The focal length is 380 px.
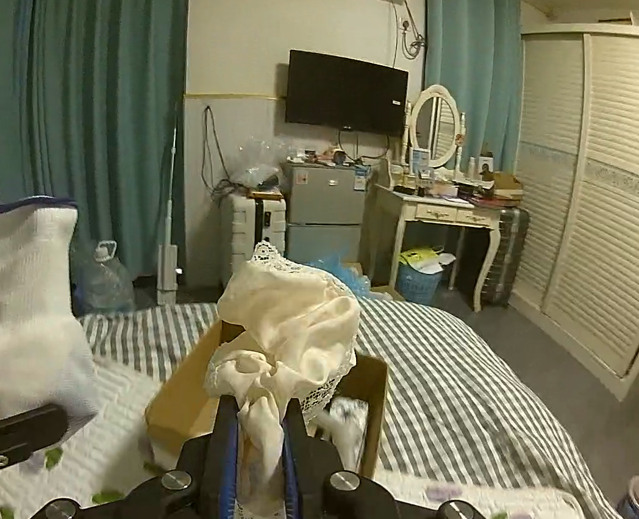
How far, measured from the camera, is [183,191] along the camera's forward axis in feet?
6.549

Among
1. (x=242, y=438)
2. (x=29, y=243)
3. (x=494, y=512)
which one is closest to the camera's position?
(x=242, y=438)

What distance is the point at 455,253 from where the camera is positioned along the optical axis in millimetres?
2487

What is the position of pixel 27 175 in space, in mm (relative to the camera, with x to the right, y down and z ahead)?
(-1596, -544, 1613)

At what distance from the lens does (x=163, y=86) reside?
182.3 centimetres

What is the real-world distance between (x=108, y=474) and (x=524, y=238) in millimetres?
2553

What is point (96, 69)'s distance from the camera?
1615 millimetres

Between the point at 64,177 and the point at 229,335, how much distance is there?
1.955 meters

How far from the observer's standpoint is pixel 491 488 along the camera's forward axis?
0.372 meters

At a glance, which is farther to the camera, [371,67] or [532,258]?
[532,258]

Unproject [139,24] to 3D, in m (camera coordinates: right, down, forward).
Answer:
(-0.921, -1.369, 1.635)

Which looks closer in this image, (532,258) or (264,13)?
(264,13)

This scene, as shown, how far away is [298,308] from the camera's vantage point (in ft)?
0.382

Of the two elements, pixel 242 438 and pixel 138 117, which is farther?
pixel 138 117

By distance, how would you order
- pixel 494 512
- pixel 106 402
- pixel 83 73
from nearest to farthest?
pixel 494 512 < pixel 106 402 < pixel 83 73

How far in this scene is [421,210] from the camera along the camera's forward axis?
1.979m

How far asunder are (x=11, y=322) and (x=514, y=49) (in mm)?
3026

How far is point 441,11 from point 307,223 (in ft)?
5.636

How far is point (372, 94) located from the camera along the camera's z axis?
80.51 inches

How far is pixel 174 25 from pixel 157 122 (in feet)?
1.963

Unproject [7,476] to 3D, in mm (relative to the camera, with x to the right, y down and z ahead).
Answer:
(-354, 243, 265)

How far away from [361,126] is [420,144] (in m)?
0.409

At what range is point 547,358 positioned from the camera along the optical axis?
1844 millimetres
